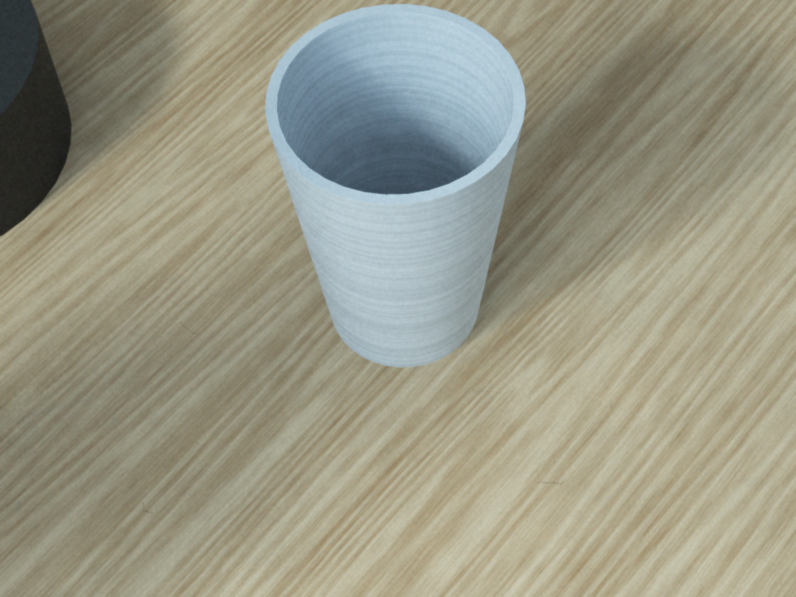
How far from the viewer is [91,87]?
0.509 m

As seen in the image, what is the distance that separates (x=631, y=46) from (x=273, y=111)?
188 millimetres

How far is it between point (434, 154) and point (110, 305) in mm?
117

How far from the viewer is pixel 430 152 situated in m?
0.429

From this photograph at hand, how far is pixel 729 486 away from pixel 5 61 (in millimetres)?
260

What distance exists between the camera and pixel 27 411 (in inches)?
17.26

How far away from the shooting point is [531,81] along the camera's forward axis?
0.504m

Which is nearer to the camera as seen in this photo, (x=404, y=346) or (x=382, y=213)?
(x=382, y=213)

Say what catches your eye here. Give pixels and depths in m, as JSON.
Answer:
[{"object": "cup", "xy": [393, 137], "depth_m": 0.426}]

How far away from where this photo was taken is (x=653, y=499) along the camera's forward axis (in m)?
0.417

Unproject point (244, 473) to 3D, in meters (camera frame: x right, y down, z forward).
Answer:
(-0.046, 0.052, 0.425)

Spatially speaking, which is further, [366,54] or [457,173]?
[457,173]

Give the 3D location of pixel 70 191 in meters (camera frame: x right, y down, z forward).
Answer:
(-0.112, -0.036, 0.484)

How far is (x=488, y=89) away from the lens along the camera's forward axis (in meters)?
0.391

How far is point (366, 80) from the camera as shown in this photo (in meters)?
0.406

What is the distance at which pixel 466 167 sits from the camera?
1.387 feet

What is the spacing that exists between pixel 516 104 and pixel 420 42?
0.136 feet

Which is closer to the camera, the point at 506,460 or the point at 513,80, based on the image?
the point at 513,80
